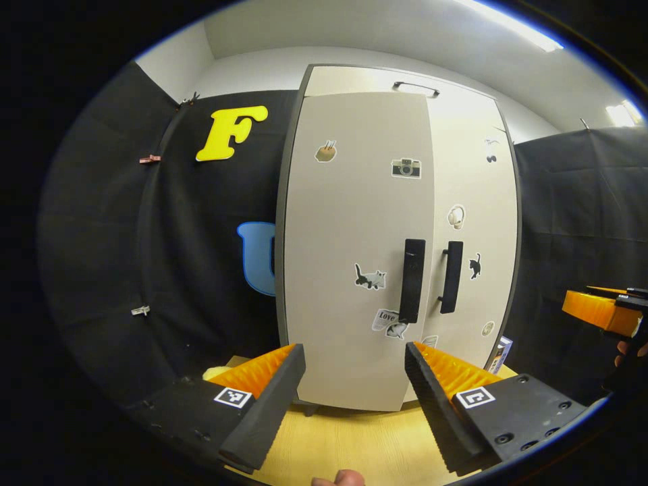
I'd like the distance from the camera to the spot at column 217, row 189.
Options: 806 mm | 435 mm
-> 806 mm
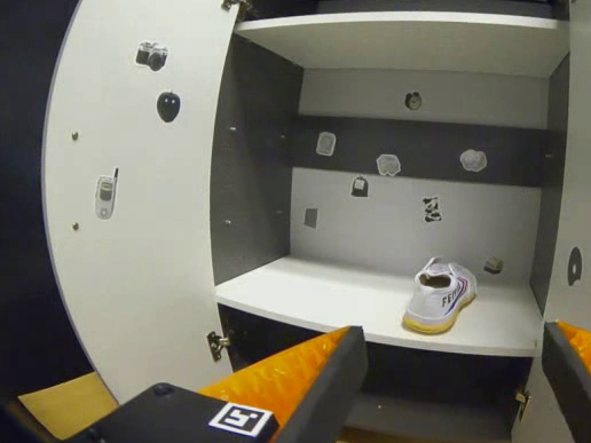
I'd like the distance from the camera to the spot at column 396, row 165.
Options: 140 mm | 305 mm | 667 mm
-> 667 mm
